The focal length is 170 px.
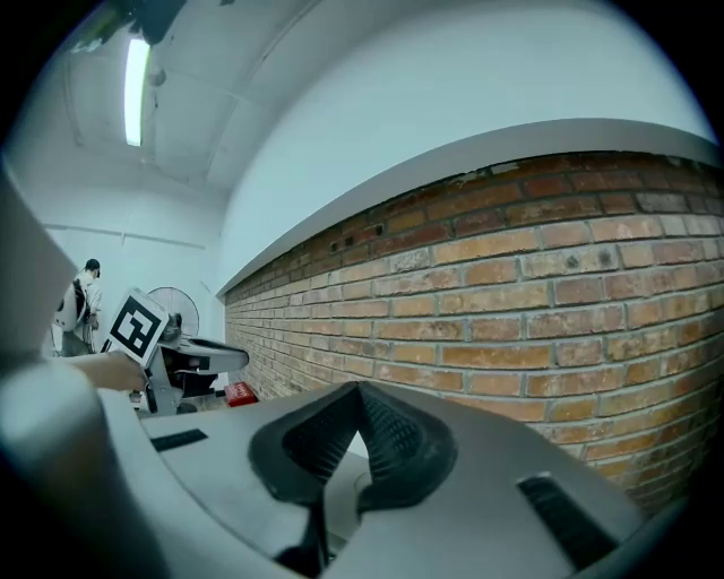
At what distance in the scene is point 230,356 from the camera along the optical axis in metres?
0.194

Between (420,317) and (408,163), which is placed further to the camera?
(420,317)

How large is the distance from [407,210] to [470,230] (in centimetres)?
17.4

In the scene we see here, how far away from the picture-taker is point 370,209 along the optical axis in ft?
1.682

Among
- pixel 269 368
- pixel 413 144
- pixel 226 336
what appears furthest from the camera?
pixel 226 336

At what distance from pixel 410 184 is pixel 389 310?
31.7 cm

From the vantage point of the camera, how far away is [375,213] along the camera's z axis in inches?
19.67

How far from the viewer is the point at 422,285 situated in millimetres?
394

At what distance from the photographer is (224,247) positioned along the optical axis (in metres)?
1.558

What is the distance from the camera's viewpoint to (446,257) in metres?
0.363

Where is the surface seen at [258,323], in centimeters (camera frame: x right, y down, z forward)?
(-69.0, 21.7, 102.2)

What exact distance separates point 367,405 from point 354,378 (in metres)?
0.446

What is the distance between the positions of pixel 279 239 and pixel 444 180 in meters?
0.584

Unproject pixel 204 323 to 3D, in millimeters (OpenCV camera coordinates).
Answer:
(-2059, 425, 1732)

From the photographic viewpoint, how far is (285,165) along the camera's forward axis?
2.234 feet

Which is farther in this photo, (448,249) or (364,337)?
(364,337)

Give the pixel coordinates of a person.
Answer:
(79, 300)

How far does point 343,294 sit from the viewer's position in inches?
21.82
